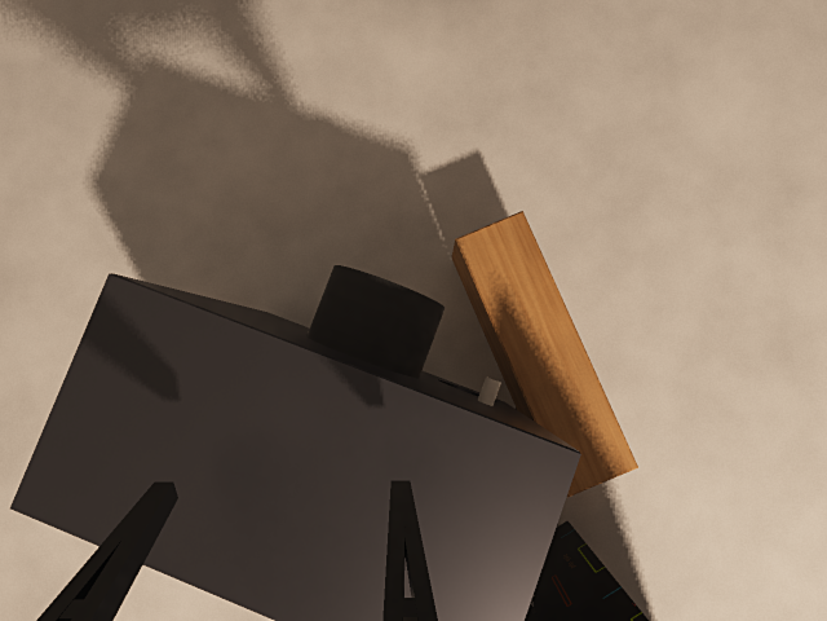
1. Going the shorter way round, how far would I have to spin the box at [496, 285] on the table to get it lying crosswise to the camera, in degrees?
67
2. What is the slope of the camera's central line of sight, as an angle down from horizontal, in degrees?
85
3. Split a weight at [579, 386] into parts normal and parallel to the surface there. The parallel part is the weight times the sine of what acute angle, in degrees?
0
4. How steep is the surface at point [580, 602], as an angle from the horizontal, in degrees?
90
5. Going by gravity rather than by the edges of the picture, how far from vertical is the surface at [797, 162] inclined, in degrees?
90
